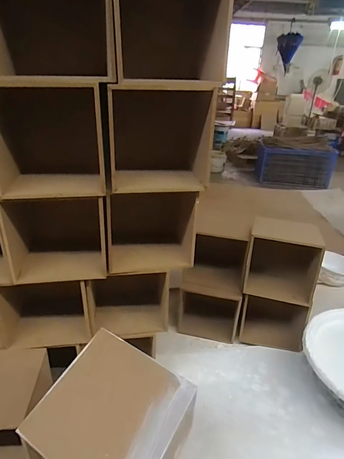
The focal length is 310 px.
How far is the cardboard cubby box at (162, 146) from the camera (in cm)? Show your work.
Endpoints: (109, 136), (212, 136)
Physical size ≈ 12.4 cm
Size in the image = 212 - 109 = 103 px
Depth = focal length × physical size / size in the image = 310 × 12.4 / 103 = 37.3 cm
